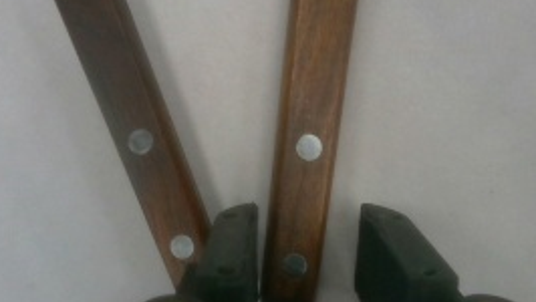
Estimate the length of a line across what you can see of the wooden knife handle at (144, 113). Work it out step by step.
Actual span ~ 1.4 cm
Opposite edges: (109, 128), (164, 106)
Span in the image = sqrt((164 - 109)**2 + (128 - 106)**2) = 59 px
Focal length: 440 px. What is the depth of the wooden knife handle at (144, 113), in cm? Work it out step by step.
Distance = focal length * actual span / span in the image = 440 * 1.4 / 59 = 10.4 cm
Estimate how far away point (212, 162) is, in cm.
11.3
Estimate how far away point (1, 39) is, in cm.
11.5
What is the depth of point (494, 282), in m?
0.111
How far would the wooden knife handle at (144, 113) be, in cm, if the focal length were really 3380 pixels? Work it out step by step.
Distance = focal length * actual span / span in the image = 3380 * 1.4 / 59 = 80.2 cm
